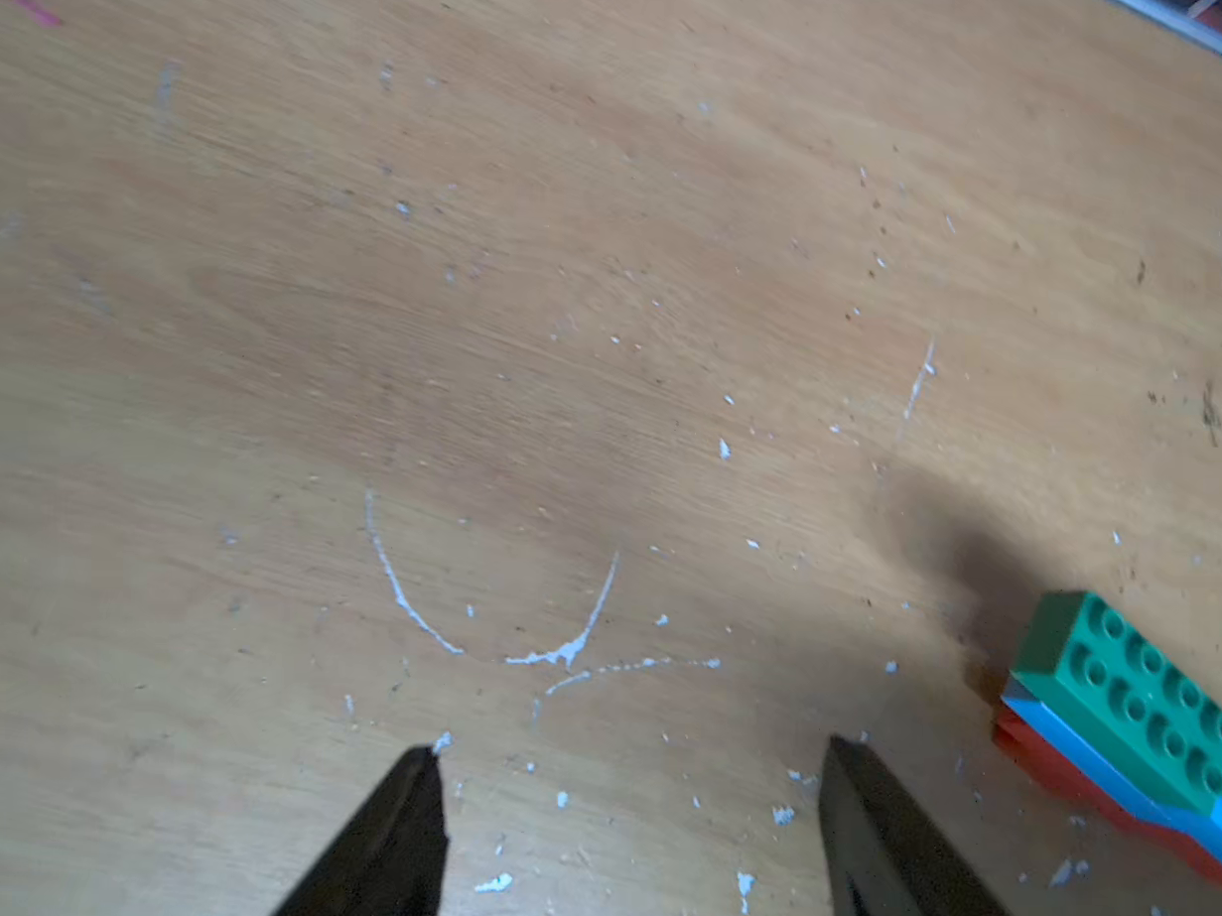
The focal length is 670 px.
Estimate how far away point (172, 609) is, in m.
0.224
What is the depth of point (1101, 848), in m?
0.276
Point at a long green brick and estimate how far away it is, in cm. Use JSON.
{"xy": [1092, 670], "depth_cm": 21.1}
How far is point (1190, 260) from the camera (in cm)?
38.2
